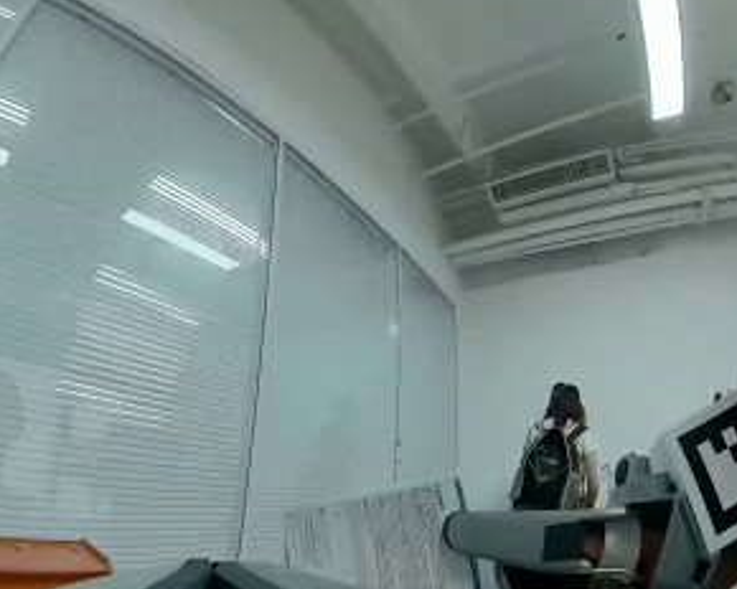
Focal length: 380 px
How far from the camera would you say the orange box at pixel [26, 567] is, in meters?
0.282 m
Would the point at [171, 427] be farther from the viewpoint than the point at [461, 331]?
No
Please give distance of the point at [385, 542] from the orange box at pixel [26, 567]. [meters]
0.493 m
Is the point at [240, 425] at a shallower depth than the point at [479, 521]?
No
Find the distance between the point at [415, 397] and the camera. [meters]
2.359 m
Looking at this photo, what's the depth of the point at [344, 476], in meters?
1.554 m
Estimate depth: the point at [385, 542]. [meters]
0.247 m
